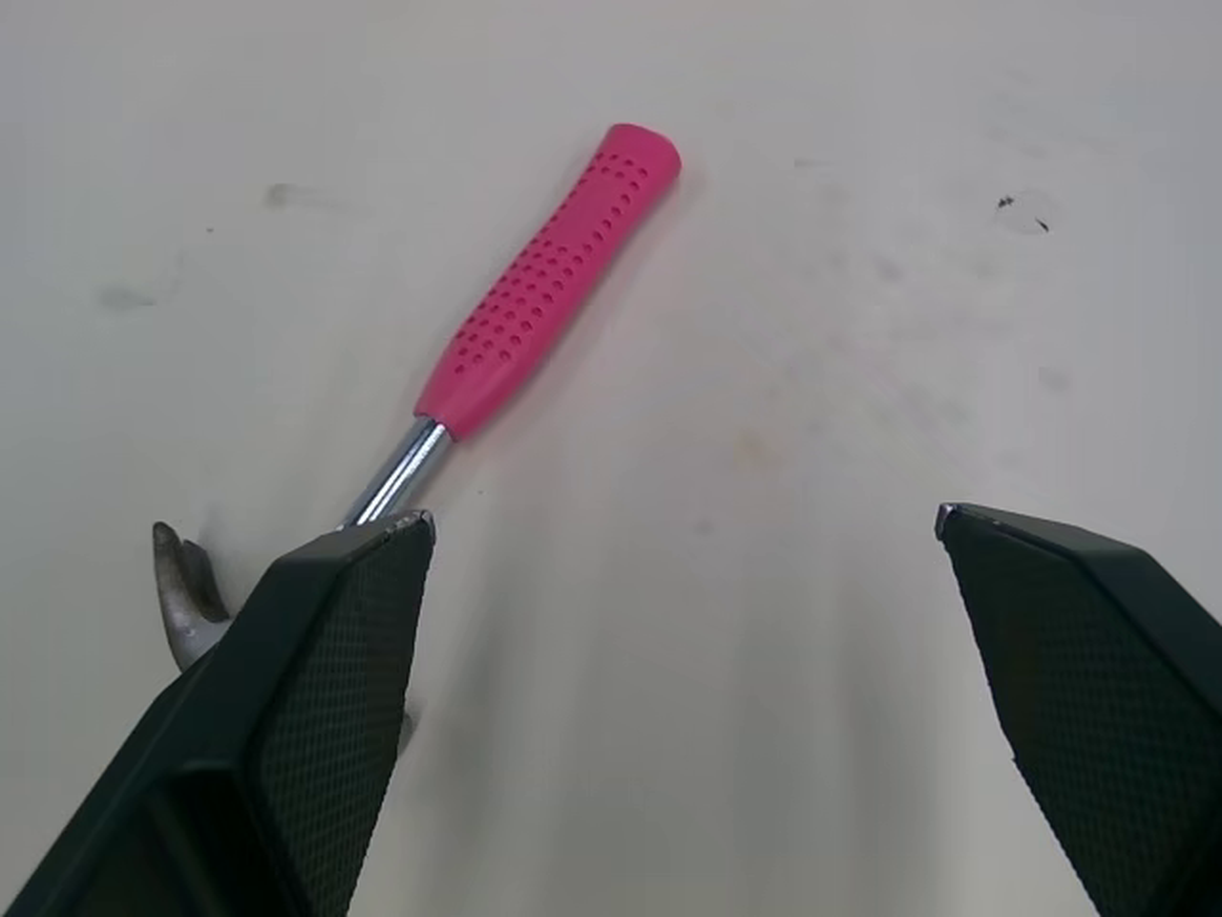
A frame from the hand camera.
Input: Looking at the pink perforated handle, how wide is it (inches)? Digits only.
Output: 0.8
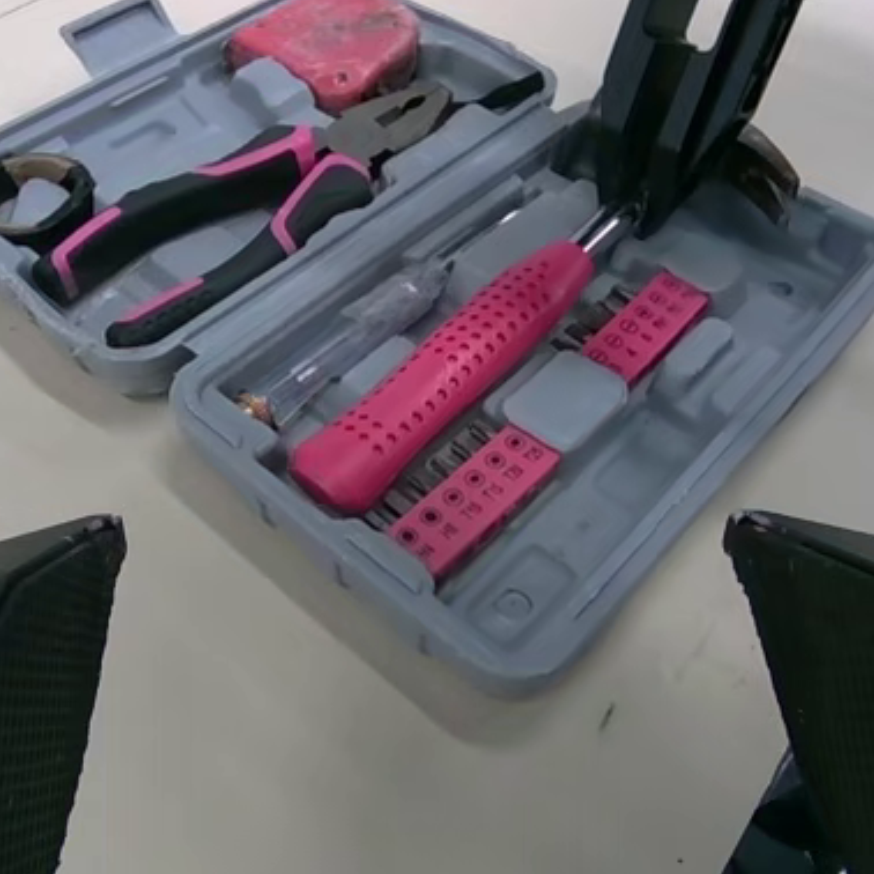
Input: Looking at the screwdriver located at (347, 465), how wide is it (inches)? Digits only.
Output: 0.9
